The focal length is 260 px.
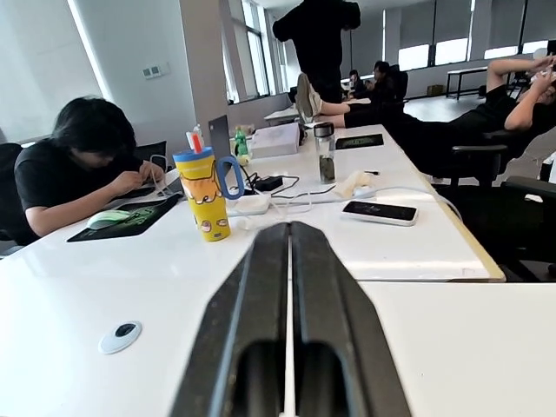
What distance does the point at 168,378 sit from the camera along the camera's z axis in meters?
0.32

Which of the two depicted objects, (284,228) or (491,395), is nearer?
(284,228)

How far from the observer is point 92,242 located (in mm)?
732

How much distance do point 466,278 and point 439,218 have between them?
0.649 feet

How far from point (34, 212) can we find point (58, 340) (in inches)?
26.98

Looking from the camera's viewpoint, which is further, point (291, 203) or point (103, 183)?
point (103, 183)

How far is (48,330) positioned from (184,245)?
0.914 feet

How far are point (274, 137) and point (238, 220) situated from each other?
0.81 meters

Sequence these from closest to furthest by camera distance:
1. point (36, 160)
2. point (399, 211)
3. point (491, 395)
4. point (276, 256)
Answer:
point (276, 256)
point (491, 395)
point (399, 211)
point (36, 160)

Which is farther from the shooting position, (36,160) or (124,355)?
(36,160)

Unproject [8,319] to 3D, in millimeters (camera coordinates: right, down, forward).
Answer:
(-497, 177, 470)

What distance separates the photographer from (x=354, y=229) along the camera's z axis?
572 millimetres

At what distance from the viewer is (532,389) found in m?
0.24

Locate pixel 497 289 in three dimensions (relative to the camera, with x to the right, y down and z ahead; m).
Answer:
(0.294, 0.093, 0.359)

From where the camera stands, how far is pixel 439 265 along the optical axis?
1.392 feet

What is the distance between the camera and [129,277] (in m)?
0.54

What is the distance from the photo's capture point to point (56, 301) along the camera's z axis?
502 mm

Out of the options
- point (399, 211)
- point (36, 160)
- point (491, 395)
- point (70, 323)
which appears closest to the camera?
point (491, 395)

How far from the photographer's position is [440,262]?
0.43 meters

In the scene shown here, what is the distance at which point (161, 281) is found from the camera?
50.6 cm

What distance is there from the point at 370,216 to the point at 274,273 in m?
0.56

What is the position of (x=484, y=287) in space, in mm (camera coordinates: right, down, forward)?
(282, 91, 368)

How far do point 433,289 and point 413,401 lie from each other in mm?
171
